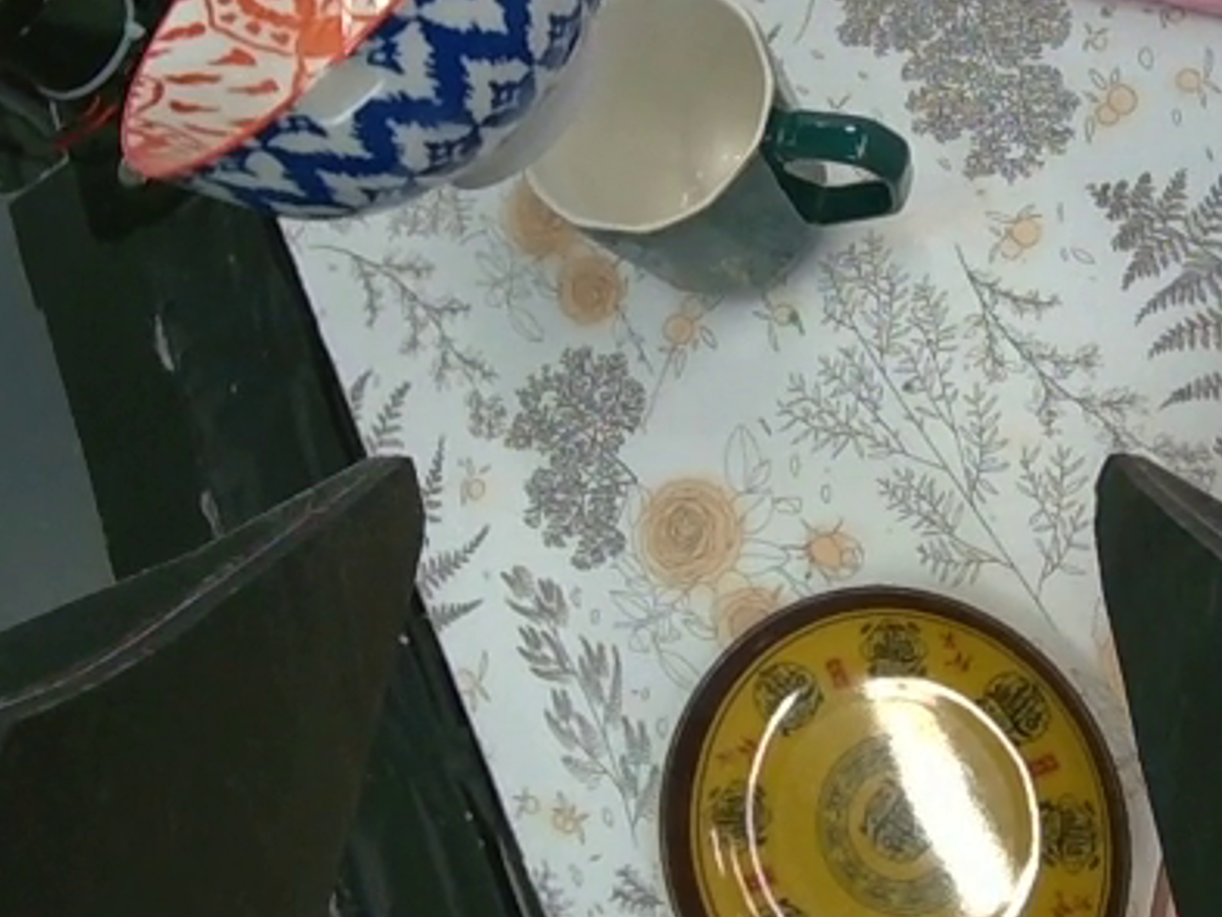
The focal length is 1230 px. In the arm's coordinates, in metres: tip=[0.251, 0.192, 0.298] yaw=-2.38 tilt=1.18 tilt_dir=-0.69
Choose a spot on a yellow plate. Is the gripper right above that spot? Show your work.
Yellow plate: pixel (893, 803)
Spot straight below the gripper: (990, 615)
Offset right in the image ≈ -0.036 m
Offset up in the image ≈ -0.058 m
Image right, in the arm's axes = (cos(yaw), sin(yaw)) = (cos(-2.38), sin(-2.38)) = (-0.724, -0.690)
Image up, in the arm's axes = (-sin(yaw), cos(yaw)) = (0.690, -0.724)
Move = offset right × image right + offset up × image up = -0.036 × (-0.724, -0.690) + (-0.058) × (0.690, -0.724) = (-0.014, 0.067) m
Target = tip + move = (0.251, 0.192) + (-0.014, 0.067) = (0.237, 0.259) m
Length of the move = √((-0.014)² + 0.067²) = 0.068 m
Lined up (within 0.02 m)? 0.068 ≥ 0.02, so no
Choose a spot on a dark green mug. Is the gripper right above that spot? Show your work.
Dark green mug: pixel (685, 160)
Spot straight below the gripper: (990, 615)
Offset right in the image ≈ -0.080 m
Offset up in the image ≈ 0.135 m
Image right, in the arm's axes = (cos(yaw), sin(yaw)) = (cos(-2.38), sin(-2.38)) = (-0.724, -0.690)
Image up, in the arm's axes = (-sin(yaw), cos(yaw)) = (0.690, -0.724)
Move = offset right × image right + offset up × image up = -0.080 × (-0.724, -0.690) + 0.135 × (0.690, -0.724) = (0.151, -0.043) m
Target = tip + move = (0.251, 0.192) + (0.151, -0.043) = (0.402, 0.149) m
Length of the move = √(0.151² + (-0.043)²) = 0.157 m
Lined up (within 0.02 m)? 0.157 ≥ 0.02, so no
